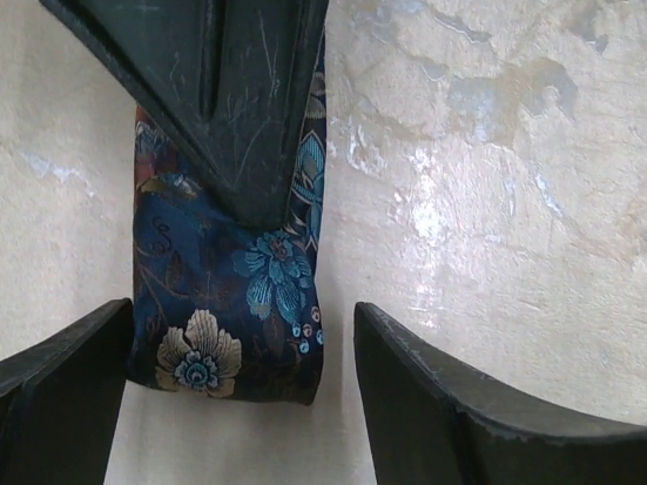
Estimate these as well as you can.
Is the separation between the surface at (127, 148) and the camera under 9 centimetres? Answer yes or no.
No
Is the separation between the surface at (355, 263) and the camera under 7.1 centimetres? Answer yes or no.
No
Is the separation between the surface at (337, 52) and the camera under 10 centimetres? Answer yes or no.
No
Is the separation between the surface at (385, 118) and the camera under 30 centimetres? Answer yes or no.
Yes
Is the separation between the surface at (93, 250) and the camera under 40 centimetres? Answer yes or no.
Yes
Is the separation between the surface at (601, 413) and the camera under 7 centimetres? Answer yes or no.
No
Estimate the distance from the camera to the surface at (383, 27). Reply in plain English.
From where the picture was taken, the surface at (383, 27) is about 18.3 centimetres away.
